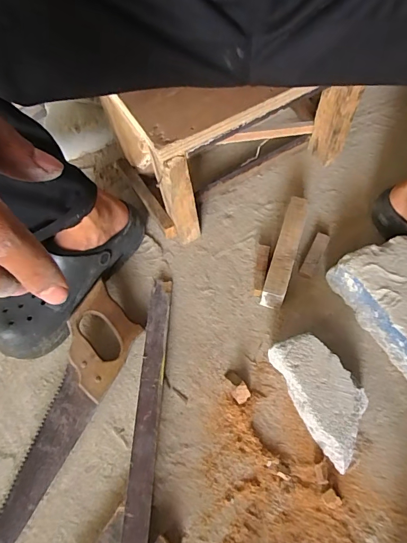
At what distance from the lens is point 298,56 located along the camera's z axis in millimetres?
385

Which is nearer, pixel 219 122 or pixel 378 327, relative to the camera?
pixel 219 122

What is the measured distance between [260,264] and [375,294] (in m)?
0.166

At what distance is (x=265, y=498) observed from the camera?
47.1cm

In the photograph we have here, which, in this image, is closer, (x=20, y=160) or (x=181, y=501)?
(x=20, y=160)

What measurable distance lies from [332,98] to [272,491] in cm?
54.2

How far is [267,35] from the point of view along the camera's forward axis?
36.9cm

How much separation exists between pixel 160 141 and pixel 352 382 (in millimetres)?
358

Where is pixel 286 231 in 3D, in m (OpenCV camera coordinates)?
(0.124, -0.059, 0.564)

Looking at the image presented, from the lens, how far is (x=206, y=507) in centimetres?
47.3

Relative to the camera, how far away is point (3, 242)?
0.158 m

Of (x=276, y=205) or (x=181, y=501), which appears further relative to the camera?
(x=276, y=205)

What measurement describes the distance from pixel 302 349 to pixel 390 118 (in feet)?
1.643

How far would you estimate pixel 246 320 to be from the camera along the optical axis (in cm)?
56.8

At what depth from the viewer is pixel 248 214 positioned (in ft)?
2.107

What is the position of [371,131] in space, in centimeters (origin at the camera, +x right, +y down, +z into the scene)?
(31.0, -25.8, 69.3)

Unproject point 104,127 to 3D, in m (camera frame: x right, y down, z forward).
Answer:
(-0.170, -0.251, 0.675)

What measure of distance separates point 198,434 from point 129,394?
0.354 ft

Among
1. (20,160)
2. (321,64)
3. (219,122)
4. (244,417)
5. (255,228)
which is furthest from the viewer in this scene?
(255,228)

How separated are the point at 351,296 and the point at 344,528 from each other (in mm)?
283

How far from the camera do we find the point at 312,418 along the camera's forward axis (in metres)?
0.451

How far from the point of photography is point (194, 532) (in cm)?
46.4

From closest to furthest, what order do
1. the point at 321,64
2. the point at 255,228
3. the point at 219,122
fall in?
1. the point at 321,64
2. the point at 219,122
3. the point at 255,228
